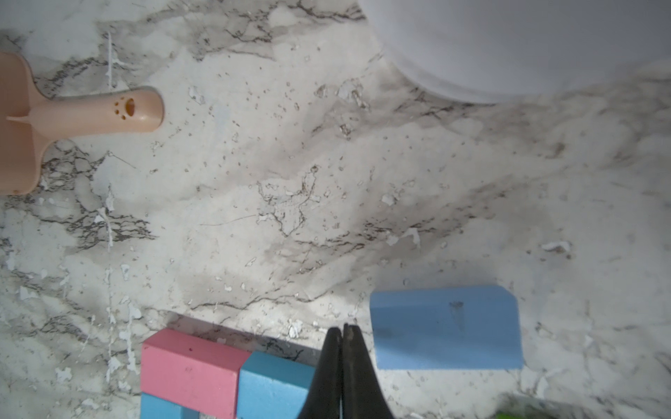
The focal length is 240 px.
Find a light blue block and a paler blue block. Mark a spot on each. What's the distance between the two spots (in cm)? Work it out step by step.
Light blue block: pixel (446, 328), depth ≈ 10.0 cm
Paler blue block: pixel (152, 405), depth ≈ 13.5 cm
Gap in the image plane ≈ 16.3 cm
Depth gap = 13.5 - 10.0 = 3.5 cm
Distance = sqrt(gap in the image plane^2 + depth gap^2) = sqrt(16.3^2 + 3.5^2) = 16.7 cm
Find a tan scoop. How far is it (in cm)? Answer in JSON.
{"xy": [120, 112], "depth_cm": 13.0}
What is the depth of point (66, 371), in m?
0.16
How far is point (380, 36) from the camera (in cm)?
11.1
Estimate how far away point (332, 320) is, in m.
0.12
